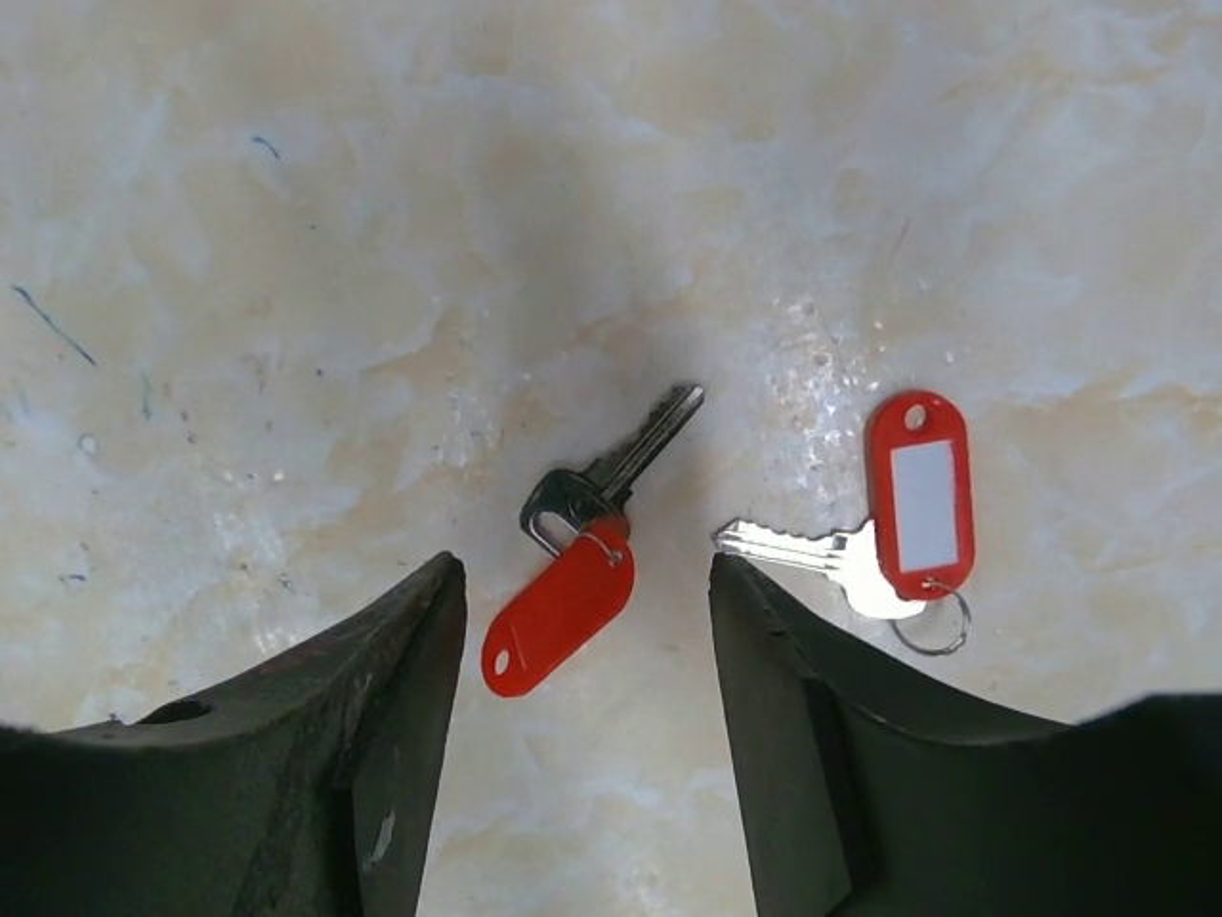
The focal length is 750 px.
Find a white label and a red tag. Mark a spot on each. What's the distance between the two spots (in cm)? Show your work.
White label: at (923, 469), depth: about 16.9 cm
Red tag: at (583, 591), depth: about 17.1 cm
Difference in the image plane: about 8.2 cm
Depth difference = 17.1 - 16.9 = 0.2 cm
Straight-line distance = sqrt(difference in the image plane^2 + depth difference^2) = sqrt(8.2^2 + 0.2^2) = 8.2 cm
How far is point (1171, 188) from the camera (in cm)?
15.7
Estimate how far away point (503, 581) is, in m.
0.18
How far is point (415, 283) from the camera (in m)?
0.17
